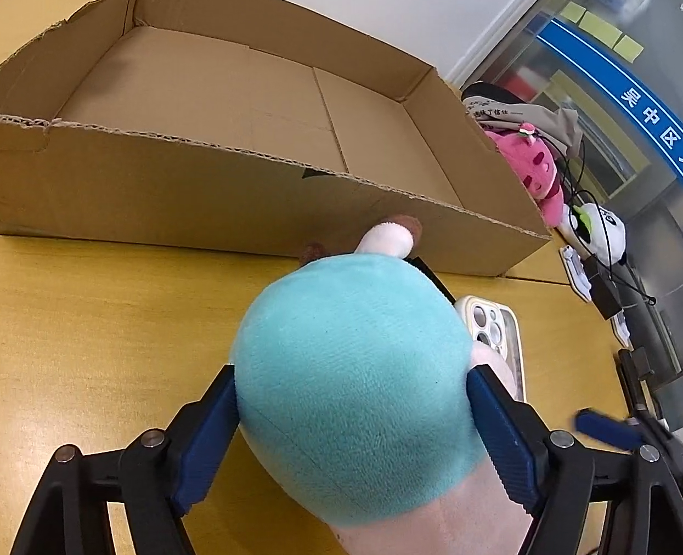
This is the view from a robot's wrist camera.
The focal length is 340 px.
Prompt: How far off is the open cardboard box seen at (152,186) from whoever took this picture? I need it in meters.
Response: About 0.119 m

Prompt: Need depth of the pink plush seen at (535,164) from the camera. I need it in meters.
Response: About 0.479 m

Prompt: the pig plush seen at (360,403) further than 0.18 m from cam
Response: No

Prompt: Where along the depth axis is the spot at pixel (621,181), counting from the camera? I need it in meters.
Response: About 0.608 m

Prompt: If you measured from the camera, would the spot at pixel (408,516) or the spot at pixel (582,486) be closer?
Response: The spot at pixel (582,486)

Prompt: Work out how far the spot at pixel (546,26) is from the camera's viewpoint. I need it in meters.
Response: About 0.709 m

